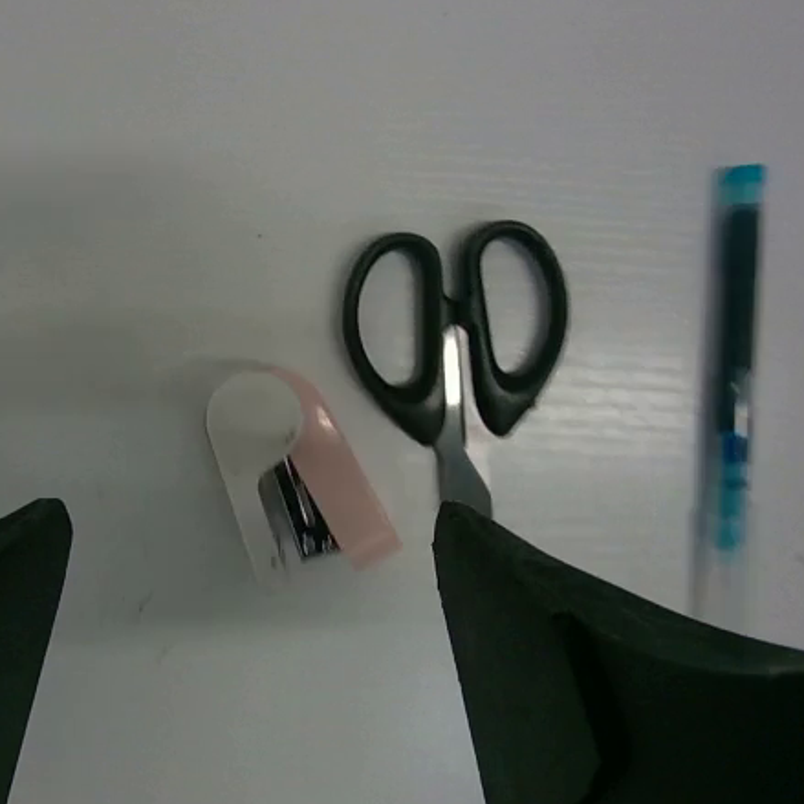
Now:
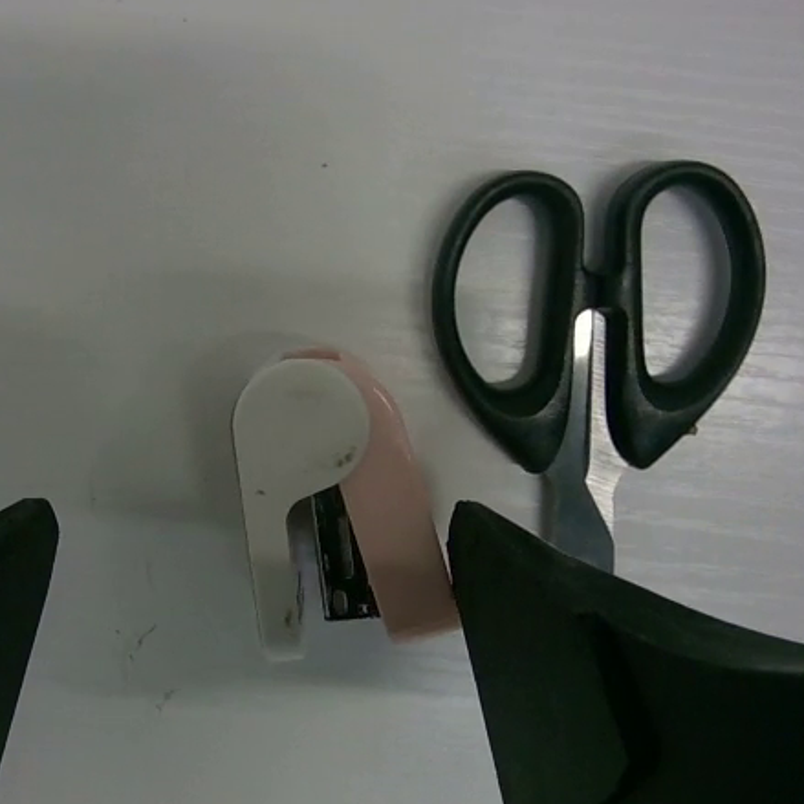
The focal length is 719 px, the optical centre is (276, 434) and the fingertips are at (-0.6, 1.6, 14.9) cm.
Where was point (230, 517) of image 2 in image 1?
[210, 490]
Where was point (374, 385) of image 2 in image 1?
[305, 387]
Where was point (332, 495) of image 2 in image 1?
[286, 466]
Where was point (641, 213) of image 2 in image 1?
[480, 256]
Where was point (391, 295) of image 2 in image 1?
[313, 324]
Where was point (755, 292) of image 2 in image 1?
[562, 306]
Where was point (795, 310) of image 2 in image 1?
[596, 318]
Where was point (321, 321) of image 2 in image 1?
[263, 346]
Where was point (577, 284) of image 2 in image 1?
[442, 308]
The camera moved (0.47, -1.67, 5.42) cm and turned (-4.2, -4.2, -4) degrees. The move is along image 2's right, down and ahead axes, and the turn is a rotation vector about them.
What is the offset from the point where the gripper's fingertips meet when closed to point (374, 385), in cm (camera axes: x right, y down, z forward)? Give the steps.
Match in image 1: (305, 387)
Lens distortion: small
With the camera's turn undone = (305, 387) rotated by (4.2, 4.2, 4) degrees = (364, 337)
Disparity in y = 337 − 385 = -48 px
Pixels from centre = 337 − 434 = -97 px
Depth = (focal length × move down − pixels from centre × move ahead) ÷ disparity = (719 × (-1.67) − (-97) × 5.42) ÷ (-48) = (-1200.73 − (-525.74)) ÷ (-48) = -674.99 ÷ (-48) = 14.1 cm
Right of the camera = (x − centre x) × depth ÷ focal length = (374 − 276) × 14.1 ÷ 719 = 1.9 cm
Down from the camera = (y − centre y) × depth ÷ focal length = (385 − 434) × 14.1 ÷ 719 = -1.0 cm
Offset = (right, down, depth) − fingertips = (1.9, -1.0, 14.1) − (-0.6, 1.6, 14.9) = (2.5, -2.6, -0.8) cm
Between the fingers? no
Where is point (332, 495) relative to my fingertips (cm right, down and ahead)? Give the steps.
Match in image 1: (286, 466)
Lens distortion: small
With the camera's turn undone = (286, 466) rotated by (4.2, 4.2, 4) degrees = (338, 416)
Disparity in y = 416 − 495 = -79 px
Pixels from centre = 416 − 434 = -18 px
Depth = (focal length × move down − pixels from centre × move ahead) ÷ disparity = (719 × (-1.67) − (-18) × 5.42) ÷ (-79) = (-1200.73 − (-97.56)) ÷ (-79) = -1103.17 ÷ (-79) = 14.0 cm
Right of the camera = (x − centre x) × depth ÷ focal length = (332 − 276) × 14.0 ÷ 719 = 1.1 cm
Down from the camera = (y − centre y) × depth ÷ focal length = (495 − 434) × 14.0 ÷ 719 = 1.2 cm
Offset = (right, down, depth) − fingertips = (1.1, 1.2, 14.0) − (-0.6, 1.6, 14.9) = (1.7, -0.4, -0.9) cm
Between the fingers? maybe
